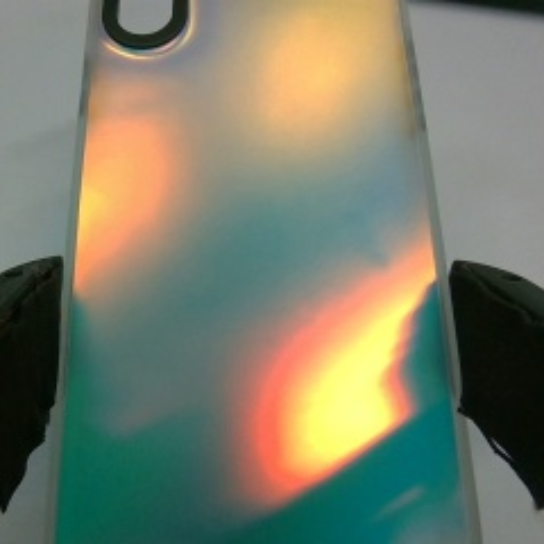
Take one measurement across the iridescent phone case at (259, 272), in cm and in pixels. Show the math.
Real size ≈ 6.4 cm
Opposite edges: (73, 272), (443, 272)
Apparent size = 443 − 73 = 370 px
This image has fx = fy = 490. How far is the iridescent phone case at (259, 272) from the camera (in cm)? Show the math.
Distance = focal length × real size ÷ apparent size = 490 × 6.4 ÷ 370 = 8.5 cm
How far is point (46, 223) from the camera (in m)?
0.175
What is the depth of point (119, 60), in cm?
9.7
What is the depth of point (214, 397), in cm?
7.8
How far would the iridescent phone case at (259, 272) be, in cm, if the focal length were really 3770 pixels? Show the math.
Distance = focal length × real size ÷ apparent size = 3770 × 6.4 ÷ 370 = 65.2 cm
